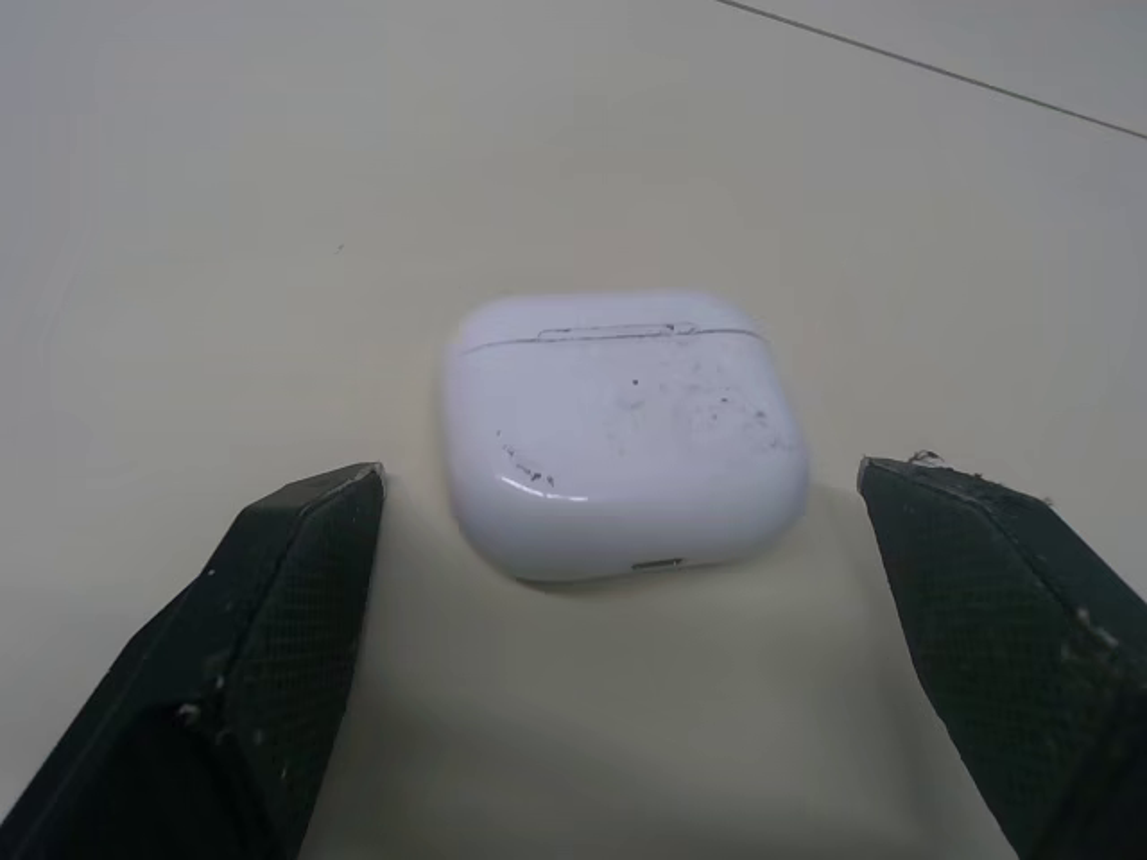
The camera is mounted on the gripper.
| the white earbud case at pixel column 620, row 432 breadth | 0.050m |
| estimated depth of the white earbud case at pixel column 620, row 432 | 0.095m |
